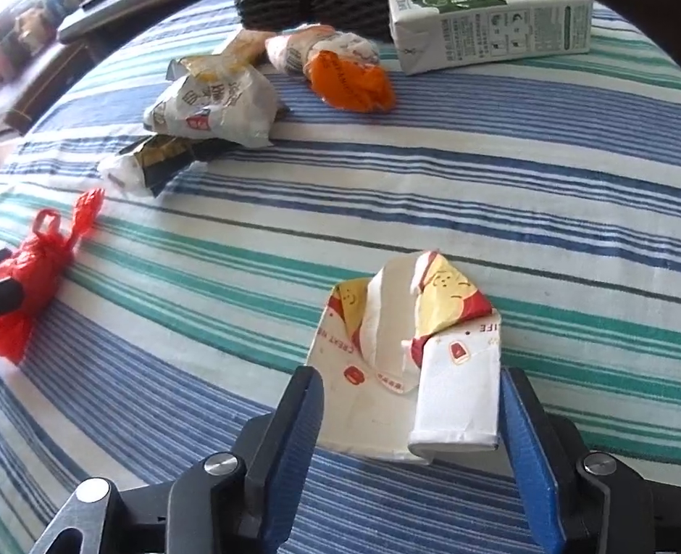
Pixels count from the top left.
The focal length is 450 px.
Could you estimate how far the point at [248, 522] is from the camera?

~70 millimetres.

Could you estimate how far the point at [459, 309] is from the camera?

~128 millimetres.

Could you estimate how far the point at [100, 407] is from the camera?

~191 millimetres.

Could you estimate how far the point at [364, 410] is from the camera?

~132 millimetres.

